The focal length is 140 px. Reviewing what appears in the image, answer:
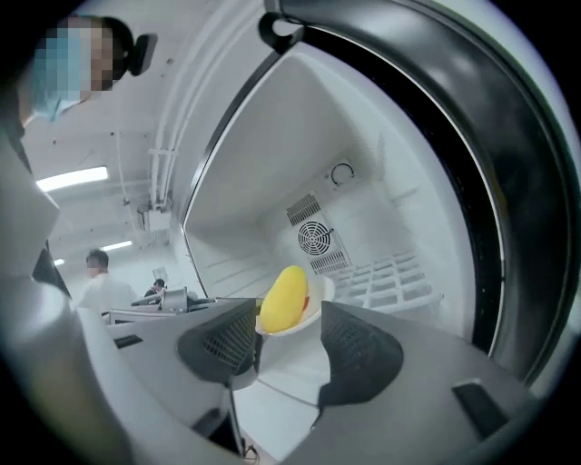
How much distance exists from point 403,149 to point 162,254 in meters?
5.103

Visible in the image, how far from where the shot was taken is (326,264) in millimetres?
316

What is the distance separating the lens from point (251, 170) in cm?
20.3

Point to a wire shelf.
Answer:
(391, 277)

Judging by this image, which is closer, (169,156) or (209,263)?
(209,263)

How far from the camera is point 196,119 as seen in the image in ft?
4.763

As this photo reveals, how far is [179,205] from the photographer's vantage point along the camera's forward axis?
7.641 ft

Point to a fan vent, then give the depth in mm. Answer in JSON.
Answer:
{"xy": [316, 239], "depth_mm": 304}

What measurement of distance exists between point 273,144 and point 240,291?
31.7 cm

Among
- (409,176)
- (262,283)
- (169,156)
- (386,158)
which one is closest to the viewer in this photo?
(409,176)

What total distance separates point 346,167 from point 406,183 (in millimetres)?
194

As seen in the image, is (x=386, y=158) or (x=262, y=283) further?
(x=262, y=283)

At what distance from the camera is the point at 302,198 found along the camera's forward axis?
316 mm

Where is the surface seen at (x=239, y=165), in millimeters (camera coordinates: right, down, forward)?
(-68, -100, 181)

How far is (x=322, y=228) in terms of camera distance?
0.961ft

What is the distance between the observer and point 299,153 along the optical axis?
0.207 m

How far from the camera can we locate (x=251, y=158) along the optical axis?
17.9 cm

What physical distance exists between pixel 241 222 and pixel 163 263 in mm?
4710

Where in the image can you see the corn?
(283, 298)

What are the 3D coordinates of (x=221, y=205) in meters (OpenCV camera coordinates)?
(-0.132, -0.060, 0.263)
